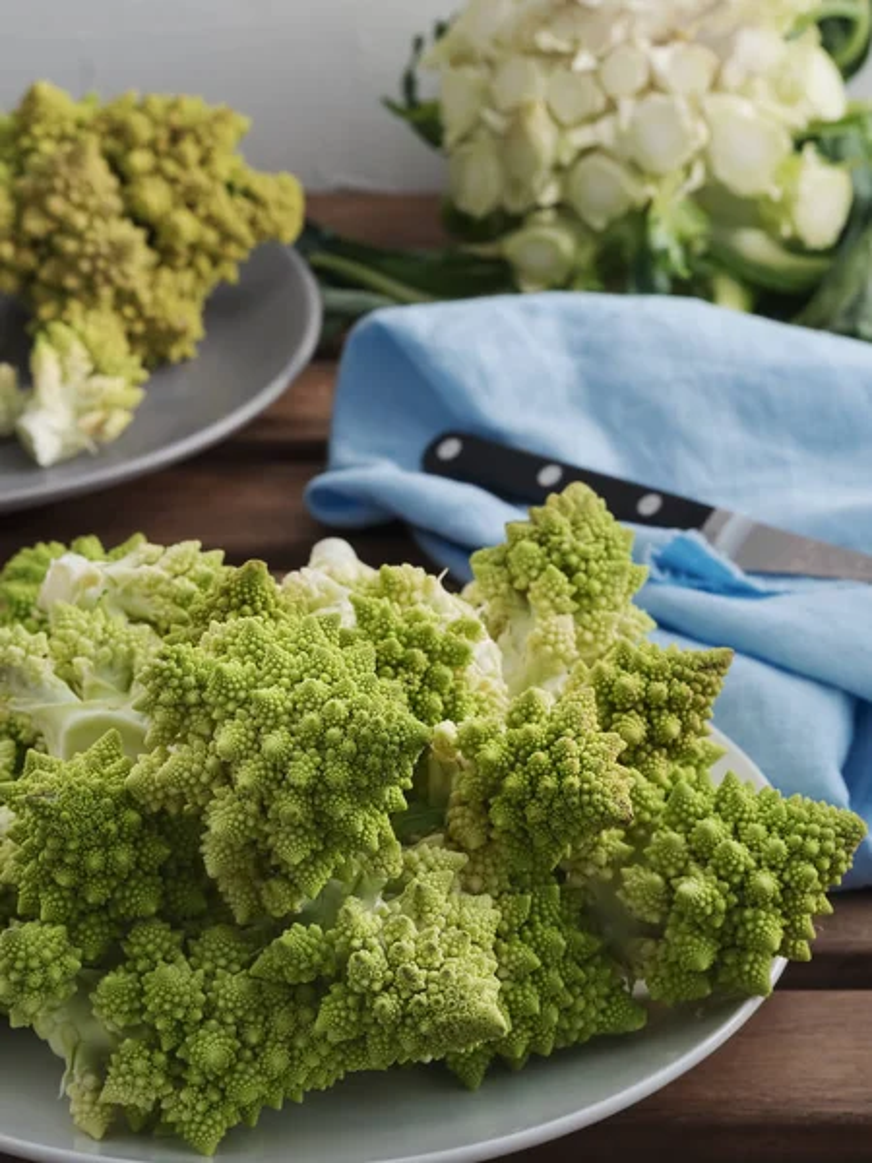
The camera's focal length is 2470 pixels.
> What is the length of the black knife handle at its widest or tallest, whichever is longer?
10.0cm.
> Would the cut romanesco piece at pixel (208, 1036) make it through a 4cm-wide passage?
No.
> Please work out how wide the romanesco cauliflower at pixel (278, 749) is.
6.8cm.
> How far is the romanesco cauliflower at pixel (278, 749) from the cut romanesco piece at pixel (208, 1036)?
7.4cm.
> How far should the jaws open to grab the chopped romanesco stem at pixel (72, 400)?
4.6cm.
> Which is nearer to the camera, would you say: the chopped romanesco stem at pixel (72, 400) or the romanesco cauliflower at pixel (278, 749)?
The romanesco cauliflower.
> Quick check: how far is the black knife handle at pixel (551, 479) from the chopped romanesco stem at pixel (72, 400)?
17.2cm.
